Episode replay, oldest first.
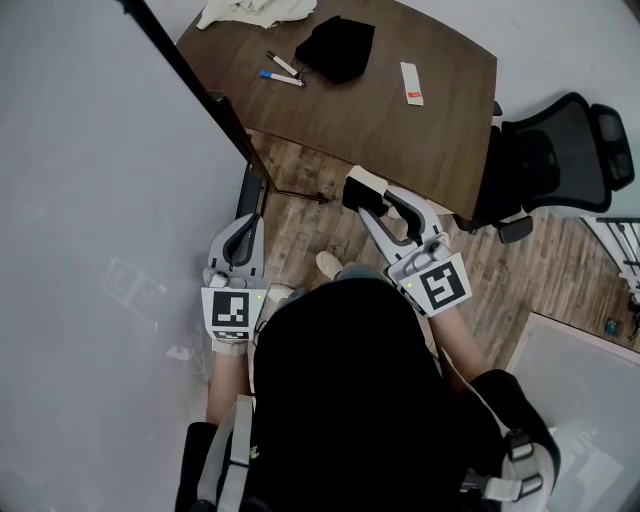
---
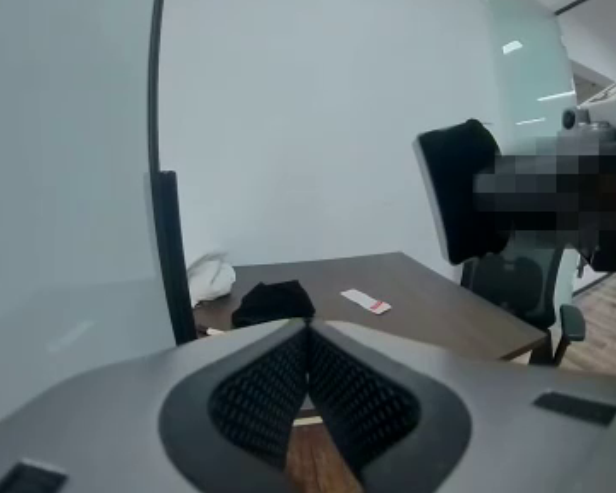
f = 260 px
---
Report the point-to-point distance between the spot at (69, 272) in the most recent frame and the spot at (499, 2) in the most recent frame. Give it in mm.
2082
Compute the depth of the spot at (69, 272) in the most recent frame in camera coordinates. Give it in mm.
94
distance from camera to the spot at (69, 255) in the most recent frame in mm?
94
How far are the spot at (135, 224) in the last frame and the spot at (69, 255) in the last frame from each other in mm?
78
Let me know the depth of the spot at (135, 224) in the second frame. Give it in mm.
167
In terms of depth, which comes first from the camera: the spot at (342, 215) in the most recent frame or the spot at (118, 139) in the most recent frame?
spot at (118, 139) in the most recent frame
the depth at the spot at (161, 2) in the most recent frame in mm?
159
